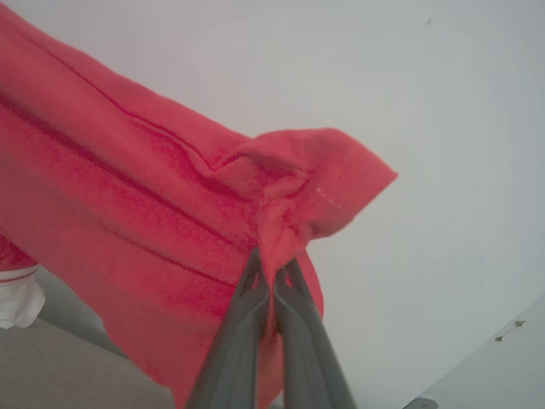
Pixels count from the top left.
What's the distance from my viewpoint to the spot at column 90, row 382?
Approximately 0.290 metres.

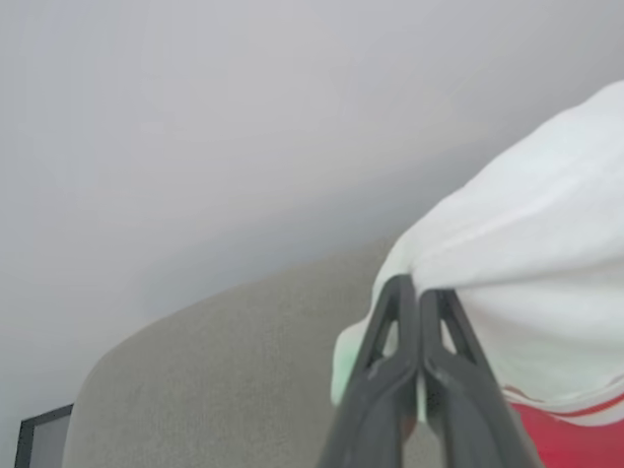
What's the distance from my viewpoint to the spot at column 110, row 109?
Approximately 0.472 metres.

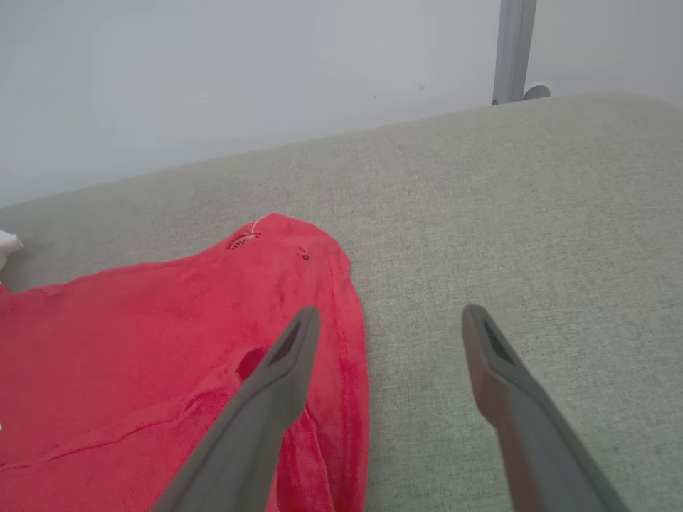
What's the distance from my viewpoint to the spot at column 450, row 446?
Approximately 0.161 metres.

